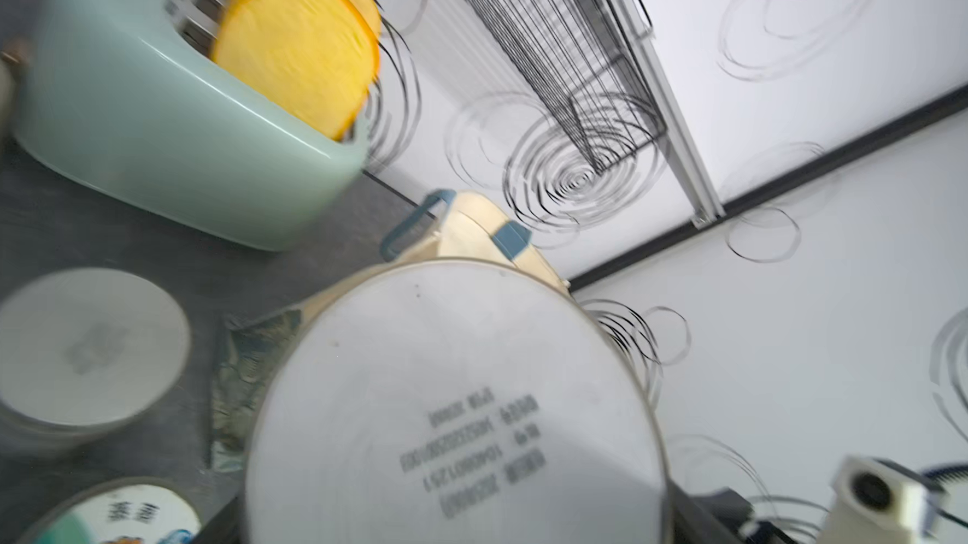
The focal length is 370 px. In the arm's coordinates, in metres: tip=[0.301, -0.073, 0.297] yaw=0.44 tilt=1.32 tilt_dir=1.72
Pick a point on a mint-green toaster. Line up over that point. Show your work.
Mint-green toaster: pixel (135, 116)
Where the gripper would land: (454, 466)
Gap right in the image ≈ -0.129 m
Gap up in the image ≈ 0.217 m
Image right, in the arm's axes = (cos(yaw), sin(yaw)) = (cos(0.44), sin(0.44)) = (0.905, 0.426)
Image up, in the arm's axes = (-sin(yaw), cos(yaw)) = (-0.426, 0.905)
Move = gap right * image right + gap up * image up = -0.129 * (0.905, 0.426) + 0.217 * (-0.426, 0.905) = (-0.209, 0.141) m
Goal = tip + move = (0.301, -0.073) + (-0.209, 0.141) = (0.092, 0.068) m
Distance to move = sqrt((-0.209)^2 + 0.141^2) = 0.252 m
Lined up to begin with (within 0.02 m)? 0.252 >= 0.02, so no
